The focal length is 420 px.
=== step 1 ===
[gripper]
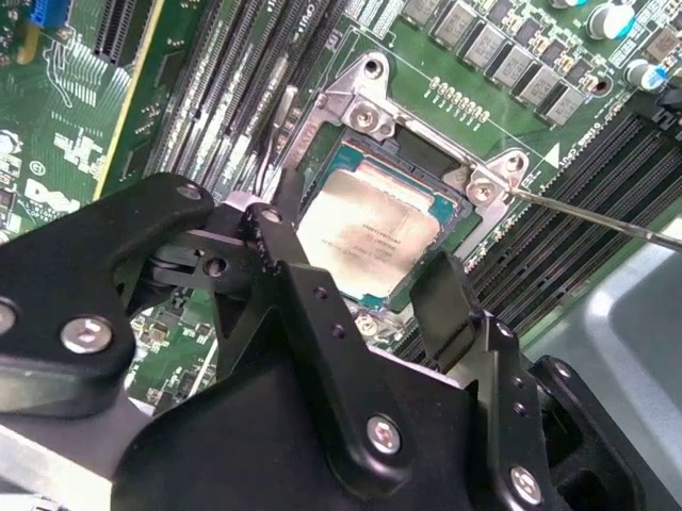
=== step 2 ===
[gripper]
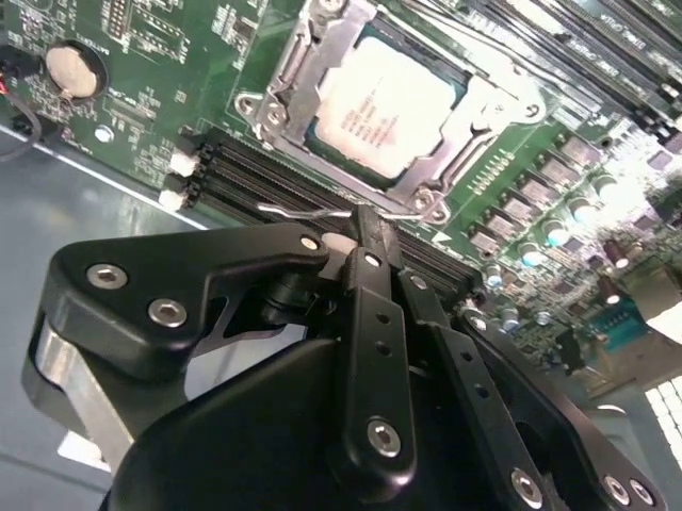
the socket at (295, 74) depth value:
16 cm
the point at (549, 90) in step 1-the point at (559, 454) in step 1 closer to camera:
the point at (559, 454) in step 1
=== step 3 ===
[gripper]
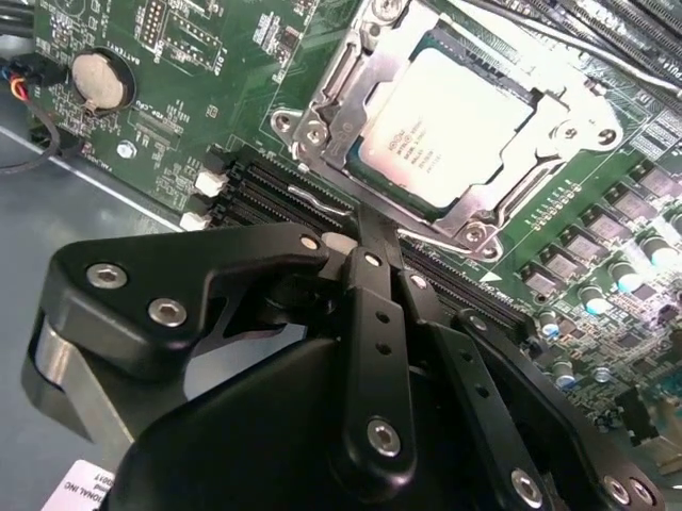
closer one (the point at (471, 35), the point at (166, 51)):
the point at (471, 35)
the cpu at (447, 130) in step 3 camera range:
14 cm
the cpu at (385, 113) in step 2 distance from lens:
16 cm
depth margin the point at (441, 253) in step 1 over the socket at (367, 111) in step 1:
2 cm
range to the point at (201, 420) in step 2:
6 cm
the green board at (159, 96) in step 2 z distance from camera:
17 cm
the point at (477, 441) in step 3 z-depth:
7 cm
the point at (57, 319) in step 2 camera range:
7 cm
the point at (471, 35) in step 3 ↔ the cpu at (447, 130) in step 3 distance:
3 cm
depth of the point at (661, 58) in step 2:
14 cm
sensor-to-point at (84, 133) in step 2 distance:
19 cm
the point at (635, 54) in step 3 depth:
12 cm
